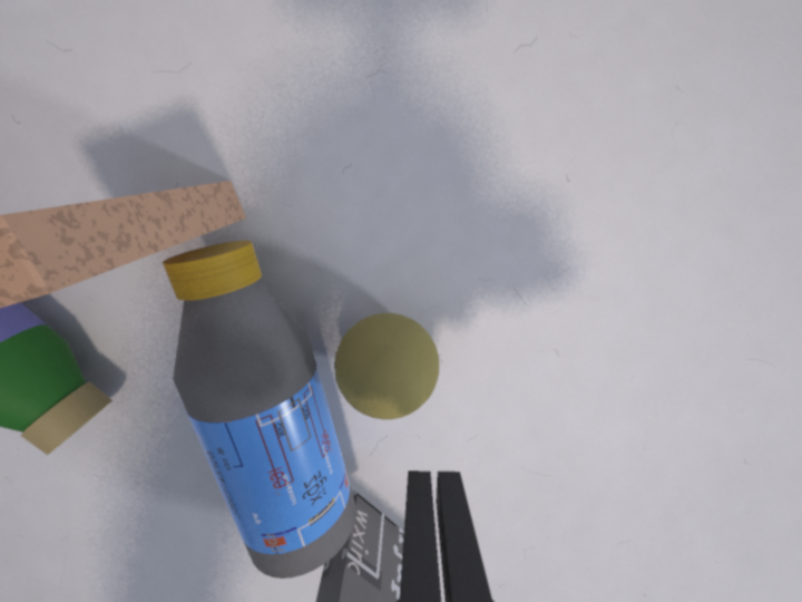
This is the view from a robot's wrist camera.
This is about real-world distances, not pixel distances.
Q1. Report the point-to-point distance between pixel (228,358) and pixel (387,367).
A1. 5.4 cm

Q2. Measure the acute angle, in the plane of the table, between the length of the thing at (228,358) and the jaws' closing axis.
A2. 80 deg

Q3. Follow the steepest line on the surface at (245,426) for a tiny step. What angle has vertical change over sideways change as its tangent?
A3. 13 deg

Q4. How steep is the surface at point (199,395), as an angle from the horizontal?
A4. 13 deg

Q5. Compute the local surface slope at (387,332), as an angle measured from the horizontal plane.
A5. 65 deg

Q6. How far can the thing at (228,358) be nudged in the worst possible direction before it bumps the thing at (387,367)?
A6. 0.8 cm

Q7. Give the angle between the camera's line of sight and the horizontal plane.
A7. 69 deg

